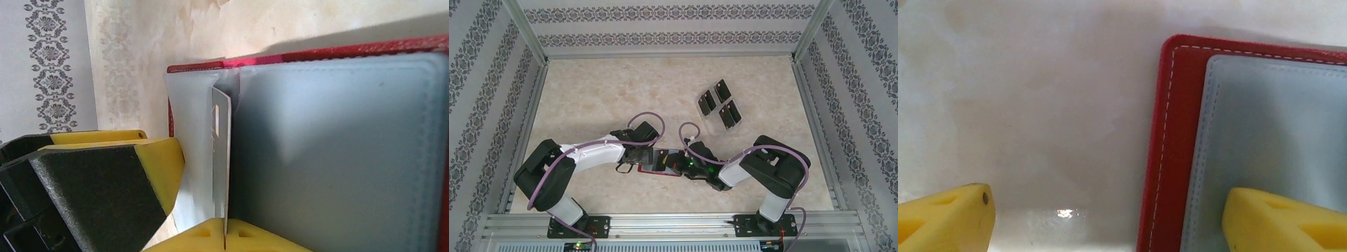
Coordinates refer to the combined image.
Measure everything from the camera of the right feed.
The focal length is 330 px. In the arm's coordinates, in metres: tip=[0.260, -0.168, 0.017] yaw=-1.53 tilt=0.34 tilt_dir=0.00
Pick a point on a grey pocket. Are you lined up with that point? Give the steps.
Grey pocket: pixel (1281, 129)
Where the gripper would land: (1110, 190)
Offset right in the image ≈ 0.048 m
Offset up in the image ≈ 0.021 m
Image right, in the arm's axes = (cos(yaw), sin(yaw)) = (cos(-1.53), sin(-1.53)) = (0.041, -0.999)
Image up, in the arm's axes = (-sin(yaw), cos(yaw)) = (0.999, 0.041)
Move = offset right * image right + offset up * image up = 0.048 * (0.041, -0.999) + 0.021 * (0.999, 0.041) = (0.023, -0.047) m
Target = tip + move = (0.260, -0.168) + (0.023, -0.047) = (0.283, -0.215) m
Length of the move = sqrt(0.023^2 + (-0.047)^2) = 0.052 m
Lined up (within 0.02 m)? 0.052 >= 0.02, so no
